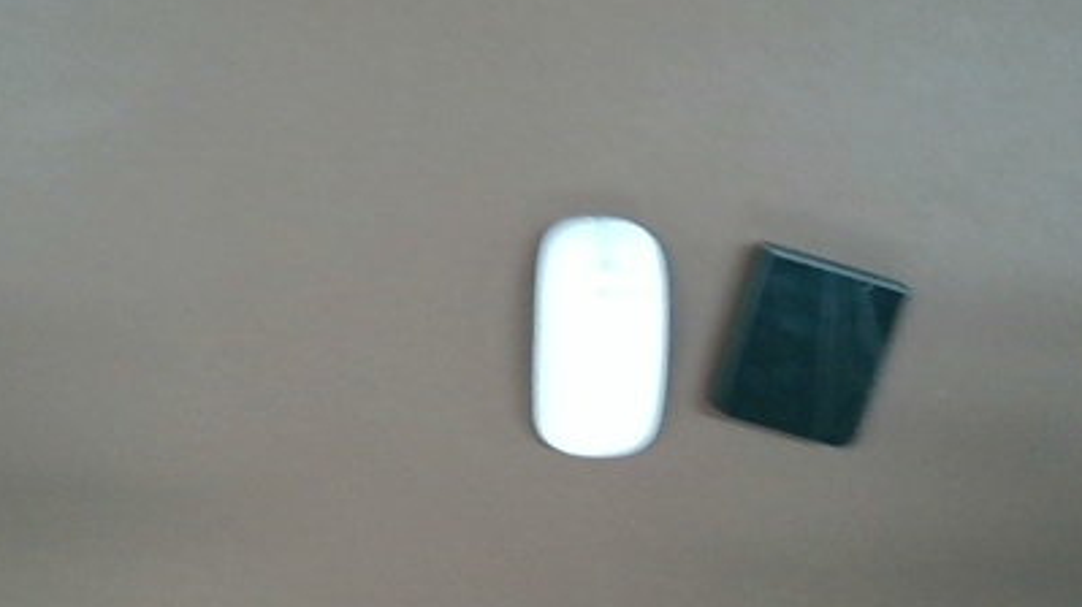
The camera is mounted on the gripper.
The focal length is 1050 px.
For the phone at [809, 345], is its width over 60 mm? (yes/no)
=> yes
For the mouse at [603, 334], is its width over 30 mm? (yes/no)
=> yes
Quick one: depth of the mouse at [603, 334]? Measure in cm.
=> 48.7
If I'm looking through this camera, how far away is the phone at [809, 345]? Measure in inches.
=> 19.6
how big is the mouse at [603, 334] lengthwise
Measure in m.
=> 0.113
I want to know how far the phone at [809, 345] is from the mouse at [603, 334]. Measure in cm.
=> 10.0
